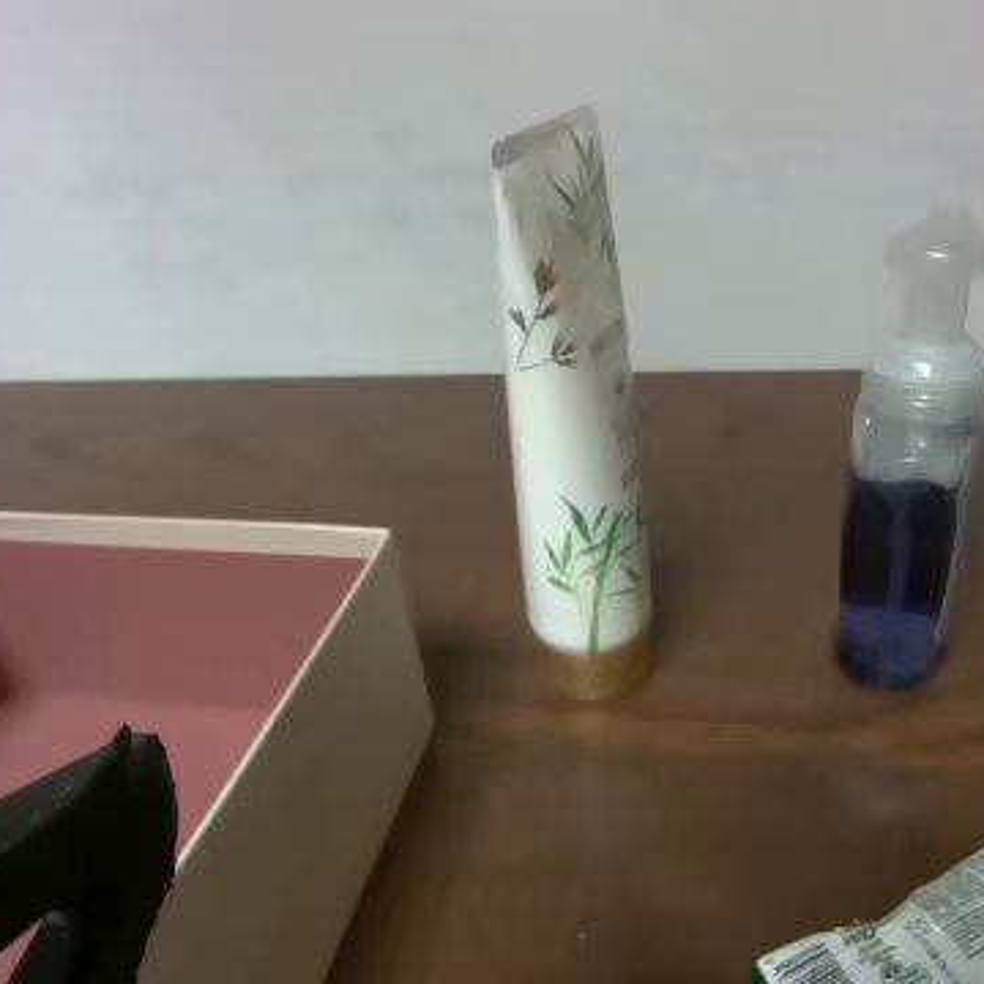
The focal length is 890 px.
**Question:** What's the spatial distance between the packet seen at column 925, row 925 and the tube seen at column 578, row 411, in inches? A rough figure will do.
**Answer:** 7 inches

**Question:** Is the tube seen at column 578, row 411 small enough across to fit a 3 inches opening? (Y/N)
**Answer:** Y

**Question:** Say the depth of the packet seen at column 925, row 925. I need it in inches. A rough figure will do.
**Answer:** 9 inches

